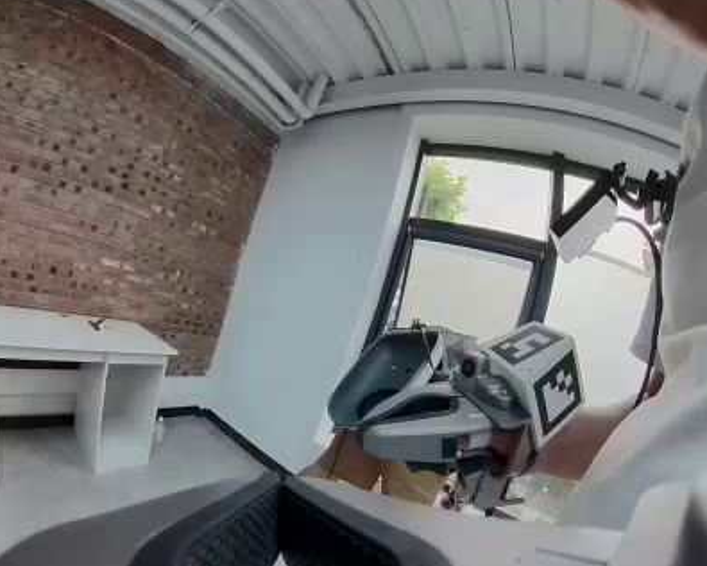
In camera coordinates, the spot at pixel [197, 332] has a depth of 1.83 metres.
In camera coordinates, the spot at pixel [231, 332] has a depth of 2.00 metres.
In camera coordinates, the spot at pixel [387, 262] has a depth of 1.85 metres.
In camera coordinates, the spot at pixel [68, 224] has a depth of 0.97 metres.
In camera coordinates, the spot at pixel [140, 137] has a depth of 1.26 metres.
